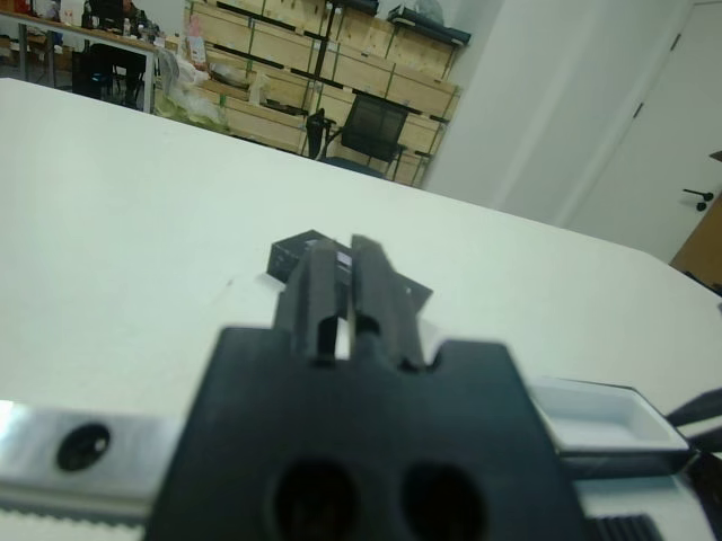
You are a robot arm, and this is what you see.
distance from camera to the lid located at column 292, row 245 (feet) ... 0.8
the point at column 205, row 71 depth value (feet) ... 7.8
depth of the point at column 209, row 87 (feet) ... 7.7
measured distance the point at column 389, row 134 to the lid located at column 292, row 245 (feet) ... 7.2
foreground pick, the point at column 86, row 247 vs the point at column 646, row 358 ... point at column 86, row 247
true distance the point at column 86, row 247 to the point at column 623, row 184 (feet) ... 9.7
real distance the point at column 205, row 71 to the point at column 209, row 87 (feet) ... 0.5
